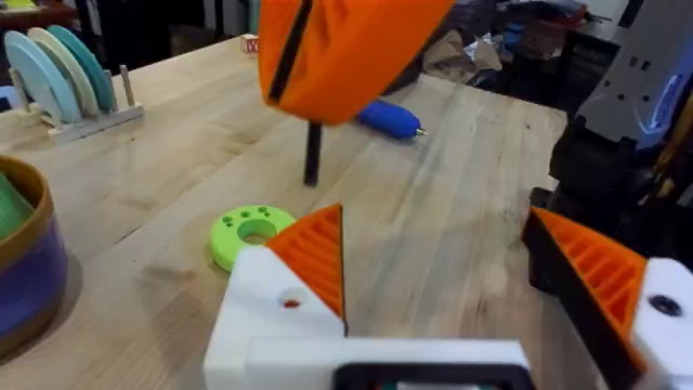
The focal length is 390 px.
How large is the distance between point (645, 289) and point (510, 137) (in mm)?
641

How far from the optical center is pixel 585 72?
1.760 meters

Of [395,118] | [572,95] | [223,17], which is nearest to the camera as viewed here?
[395,118]

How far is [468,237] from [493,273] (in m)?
0.055

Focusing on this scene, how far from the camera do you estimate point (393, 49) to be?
93 millimetres

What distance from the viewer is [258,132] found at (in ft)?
1.940

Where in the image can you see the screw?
(312, 157)

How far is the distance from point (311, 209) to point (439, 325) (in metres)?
0.192

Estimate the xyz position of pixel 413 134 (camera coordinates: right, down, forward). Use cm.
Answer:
(10.9, -10.1, 62.0)

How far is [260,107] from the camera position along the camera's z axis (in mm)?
662

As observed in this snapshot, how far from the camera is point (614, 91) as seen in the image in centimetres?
36.3

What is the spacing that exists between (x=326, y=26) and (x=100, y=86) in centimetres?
51.7

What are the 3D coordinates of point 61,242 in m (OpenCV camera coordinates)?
(-0.211, 0.032, 0.294)

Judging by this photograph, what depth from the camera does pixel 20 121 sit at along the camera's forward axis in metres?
0.520

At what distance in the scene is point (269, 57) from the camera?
0.121 metres

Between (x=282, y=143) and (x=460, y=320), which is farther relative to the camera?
(x=282, y=143)

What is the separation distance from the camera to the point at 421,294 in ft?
1.238

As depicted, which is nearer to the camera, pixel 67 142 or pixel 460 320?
pixel 460 320
